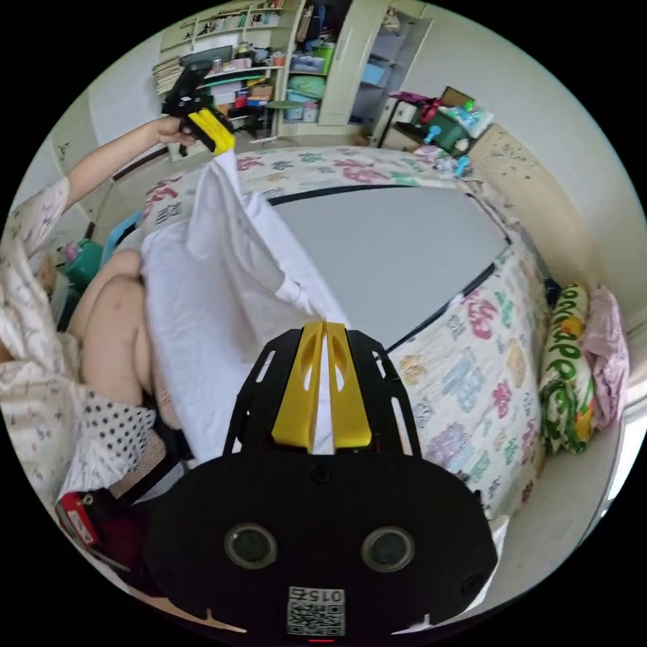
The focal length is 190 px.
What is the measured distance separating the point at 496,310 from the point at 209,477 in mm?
730

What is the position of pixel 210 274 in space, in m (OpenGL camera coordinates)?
(-0.216, 0.105, -0.320)

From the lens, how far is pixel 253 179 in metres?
0.44

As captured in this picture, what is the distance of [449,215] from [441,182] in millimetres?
353

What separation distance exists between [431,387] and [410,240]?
36.0cm

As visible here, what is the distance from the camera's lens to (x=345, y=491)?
0.04 m

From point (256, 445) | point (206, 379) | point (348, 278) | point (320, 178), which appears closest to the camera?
point (256, 445)

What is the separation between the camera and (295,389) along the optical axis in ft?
0.25

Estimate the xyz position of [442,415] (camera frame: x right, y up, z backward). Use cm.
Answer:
(24.5, -17.7, -33.2)

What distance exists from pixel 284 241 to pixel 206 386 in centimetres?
30.7

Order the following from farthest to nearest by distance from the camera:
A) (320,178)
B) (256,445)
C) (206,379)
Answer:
(320,178) → (206,379) → (256,445)

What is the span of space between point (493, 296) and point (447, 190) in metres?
0.58

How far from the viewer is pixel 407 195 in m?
0.53

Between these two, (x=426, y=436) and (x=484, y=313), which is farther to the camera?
(x=484, y=313)

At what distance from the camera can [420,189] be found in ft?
1.89

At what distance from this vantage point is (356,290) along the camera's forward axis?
1.172ft

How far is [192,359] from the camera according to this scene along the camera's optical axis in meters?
0.27

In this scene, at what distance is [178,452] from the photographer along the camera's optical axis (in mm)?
235

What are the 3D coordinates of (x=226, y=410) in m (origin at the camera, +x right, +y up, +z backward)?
(-0.152, -0.124, -0.262)

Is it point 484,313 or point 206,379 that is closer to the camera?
point 206,379

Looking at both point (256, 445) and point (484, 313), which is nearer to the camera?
point (256, 445)

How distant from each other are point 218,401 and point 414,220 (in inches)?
25.68

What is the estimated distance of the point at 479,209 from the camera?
26.84 inches
